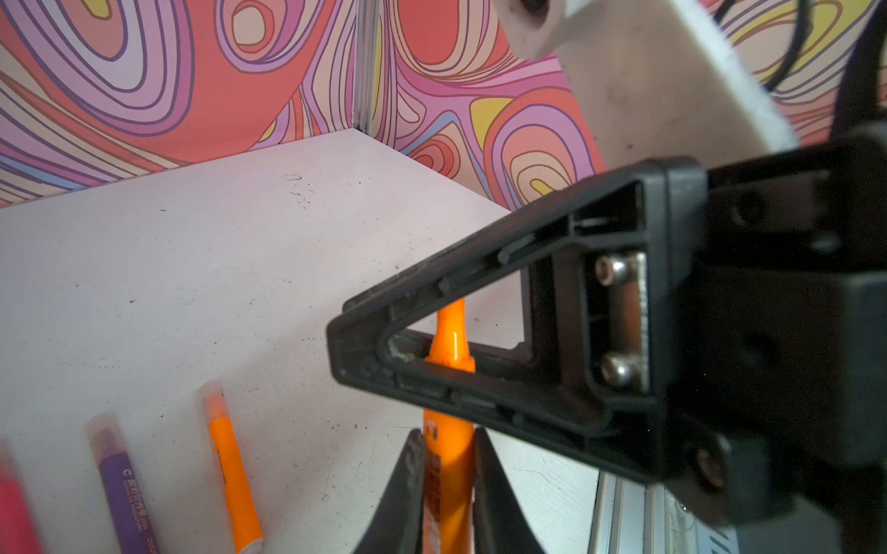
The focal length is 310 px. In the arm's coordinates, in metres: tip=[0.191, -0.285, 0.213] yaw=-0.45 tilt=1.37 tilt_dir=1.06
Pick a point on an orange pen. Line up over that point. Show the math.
Orange pen: at (449, 460)
Where the gripper would land: (445, 447)
Gap right in the image ≈ -0.001 m
Gap up in the image ≈ -0.006 m
Image right, in the arm's axes = (cos(yaw), sin(yaw)) = (cos(-0.45), sin(-0.45)) = (0.900, -0.435)
Image up, in the arm's axes = (-sin(yaw), cos(yaw)) = (0.435, 0.900)
Move = gap right * image right + gap up * image up = -0.001 * (0.900, -0.435) + (-0.006) * (0.435, 0.900) = (-0.004, -0.005) m
Goal = tip + move = (0.191, -0.285) + (-0.004, -0.005) = (0.187, -0.290) m
Distance to move = sqrt((-0.004)^2 + (-0.005)^2) = 0.006 m
Lined up to begin with (within 0.02 m)? 0.006 < 0.02, so yes
